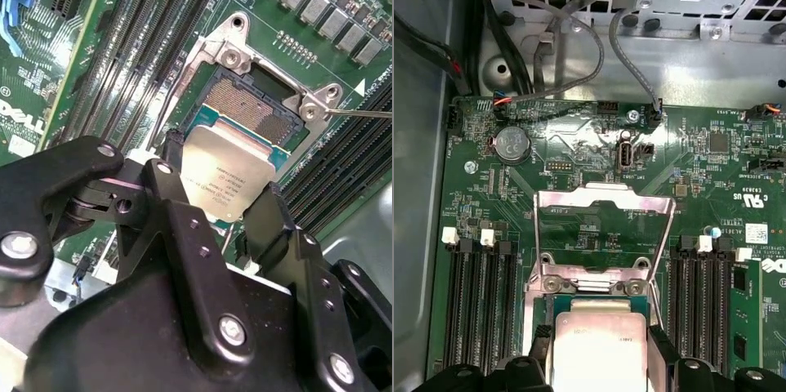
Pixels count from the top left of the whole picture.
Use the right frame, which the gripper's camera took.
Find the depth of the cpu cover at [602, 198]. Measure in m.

About 0.140 metres

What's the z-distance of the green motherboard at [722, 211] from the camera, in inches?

About 7.6 inches

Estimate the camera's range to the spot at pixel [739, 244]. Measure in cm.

About 19.1 centimetres

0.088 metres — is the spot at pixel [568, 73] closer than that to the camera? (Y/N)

N

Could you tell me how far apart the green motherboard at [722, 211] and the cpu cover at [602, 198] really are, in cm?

About 9.0 centimetres

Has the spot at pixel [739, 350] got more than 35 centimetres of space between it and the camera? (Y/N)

N

